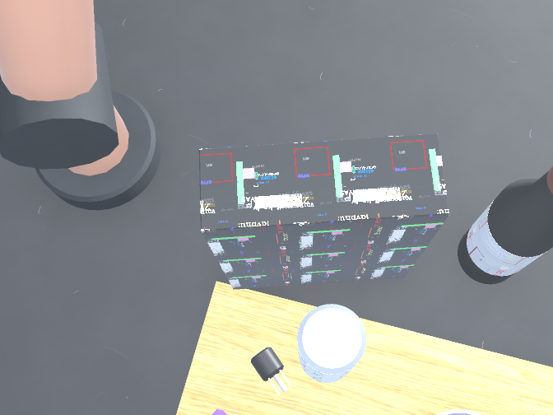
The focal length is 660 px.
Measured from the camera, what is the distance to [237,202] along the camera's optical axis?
45.4 centimetres

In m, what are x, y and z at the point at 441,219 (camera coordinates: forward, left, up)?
(0.457, -0.114, -0.008)

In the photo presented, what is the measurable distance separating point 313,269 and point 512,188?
0.598 feet

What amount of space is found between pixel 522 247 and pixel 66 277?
430 mm

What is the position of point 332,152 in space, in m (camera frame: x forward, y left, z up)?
(0.462, -0.039, 0.038)

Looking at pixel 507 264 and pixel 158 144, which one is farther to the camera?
pixel 158 144

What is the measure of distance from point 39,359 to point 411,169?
40.7 centimetres

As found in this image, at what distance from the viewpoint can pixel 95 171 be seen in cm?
65.4

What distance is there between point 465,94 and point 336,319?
0.330m

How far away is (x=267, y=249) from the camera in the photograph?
1.670 ft

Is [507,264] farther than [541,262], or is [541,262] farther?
[541,262]

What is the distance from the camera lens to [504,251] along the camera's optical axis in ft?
1.777

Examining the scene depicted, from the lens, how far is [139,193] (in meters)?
0.684

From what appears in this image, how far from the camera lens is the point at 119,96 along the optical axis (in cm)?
68.5

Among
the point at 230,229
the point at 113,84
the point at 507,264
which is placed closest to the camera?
the point at 230,229

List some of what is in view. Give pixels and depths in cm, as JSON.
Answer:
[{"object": "bottle", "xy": [527, 220], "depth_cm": 49.3}, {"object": "can", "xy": [330, 342], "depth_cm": 50.1}, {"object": "plug", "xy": [269, 367], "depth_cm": 59.9}]

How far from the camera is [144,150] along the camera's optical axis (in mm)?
666

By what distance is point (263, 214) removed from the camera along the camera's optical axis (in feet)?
1.478
